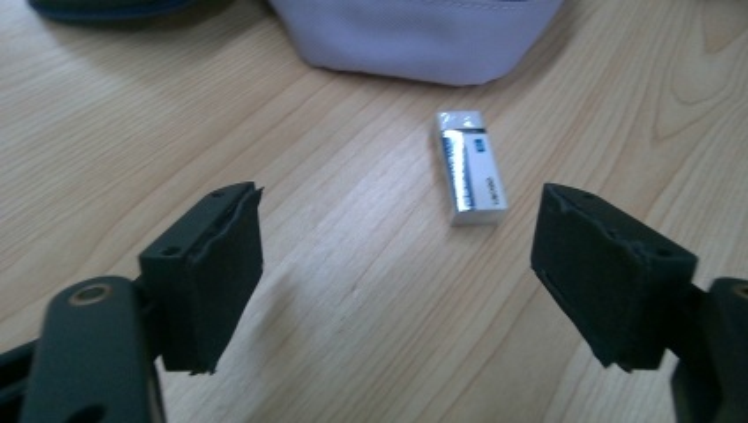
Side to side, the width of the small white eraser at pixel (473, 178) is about 0.7 inches.
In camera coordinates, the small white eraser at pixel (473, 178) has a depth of 5.1 inches.
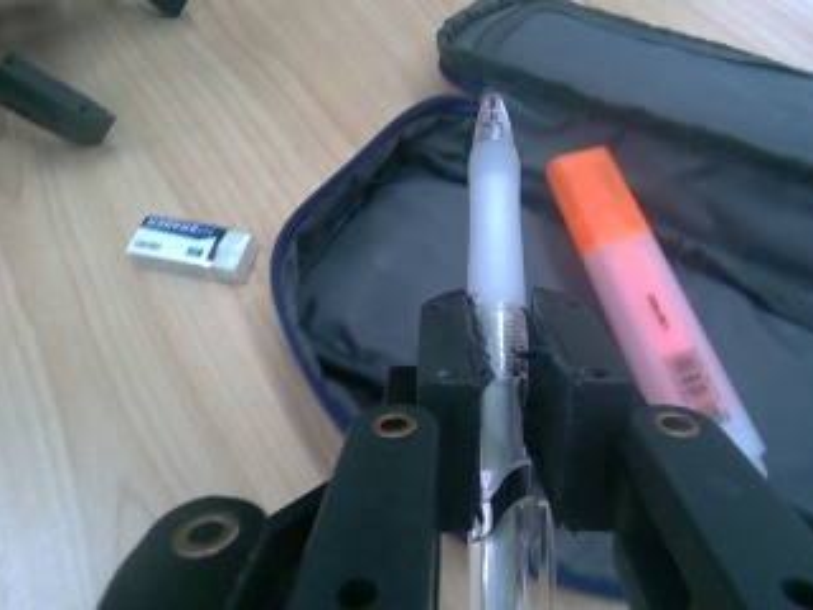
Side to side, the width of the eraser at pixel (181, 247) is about 0.8 inches.
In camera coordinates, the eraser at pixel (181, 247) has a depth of 7.9 inches.
